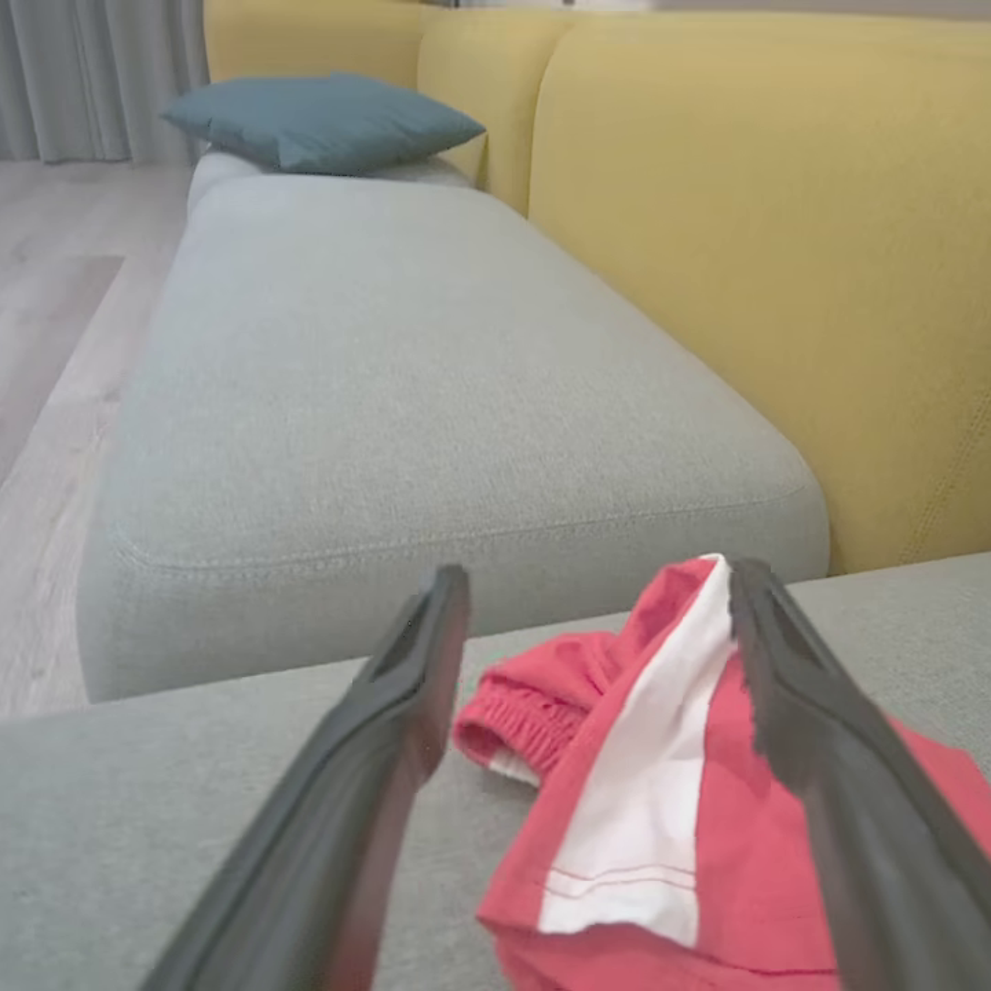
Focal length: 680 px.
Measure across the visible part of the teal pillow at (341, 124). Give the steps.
True size ≈ 65.1 cm
Edges: (164, 117), (484, 130)
Size in pixels = sqrt((484 - 164)^2 + (130 - 117)^2) = 320 px
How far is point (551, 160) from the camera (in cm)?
120.9
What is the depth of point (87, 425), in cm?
108.5
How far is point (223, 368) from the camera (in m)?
0.535
